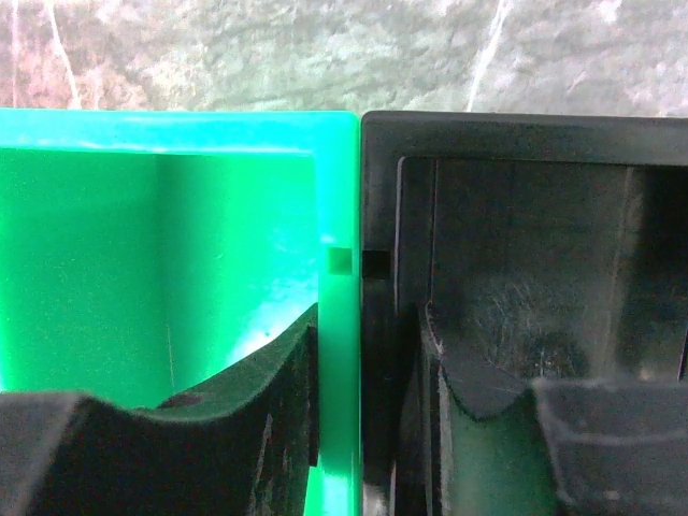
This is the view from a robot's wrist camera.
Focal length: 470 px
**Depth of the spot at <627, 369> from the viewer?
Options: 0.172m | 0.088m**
0.172m

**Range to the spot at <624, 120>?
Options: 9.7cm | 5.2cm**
9.7cm

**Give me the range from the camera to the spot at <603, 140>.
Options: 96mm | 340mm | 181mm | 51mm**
96mm

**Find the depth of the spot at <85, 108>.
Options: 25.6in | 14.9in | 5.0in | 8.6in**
8.6in

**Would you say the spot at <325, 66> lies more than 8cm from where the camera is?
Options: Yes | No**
Yes

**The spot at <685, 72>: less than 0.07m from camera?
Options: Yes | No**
No

